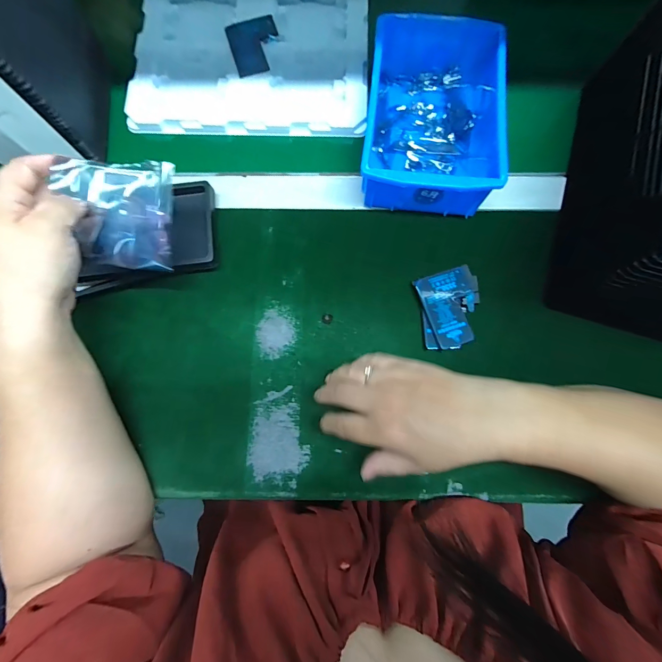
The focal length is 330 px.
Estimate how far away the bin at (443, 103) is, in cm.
34.7
